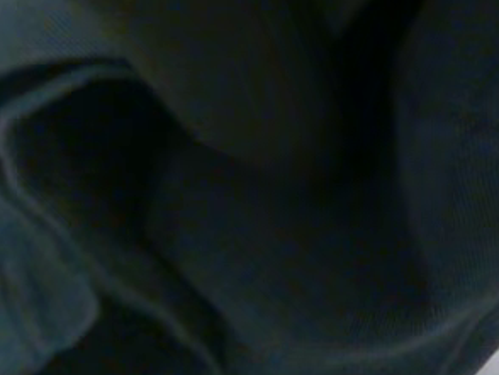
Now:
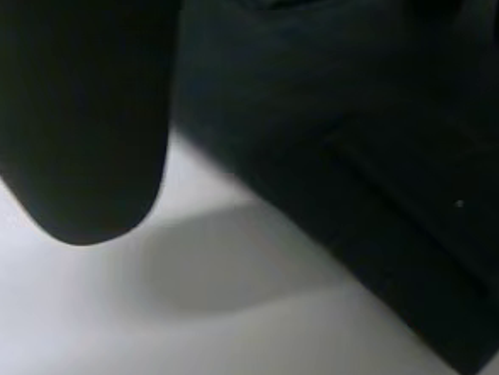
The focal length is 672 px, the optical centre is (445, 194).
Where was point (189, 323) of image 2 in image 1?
out of view
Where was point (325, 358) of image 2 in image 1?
out of view
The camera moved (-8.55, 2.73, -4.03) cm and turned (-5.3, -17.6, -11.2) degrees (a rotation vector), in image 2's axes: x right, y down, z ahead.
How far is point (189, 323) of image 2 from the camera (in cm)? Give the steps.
In image 1: out of view, so can't triangulate
Depth by eye ≈ 14.4 cm
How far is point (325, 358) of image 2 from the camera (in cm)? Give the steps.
In image 1: out of view, so can't triangulate
Depth by eye ≈ 14.8 cm
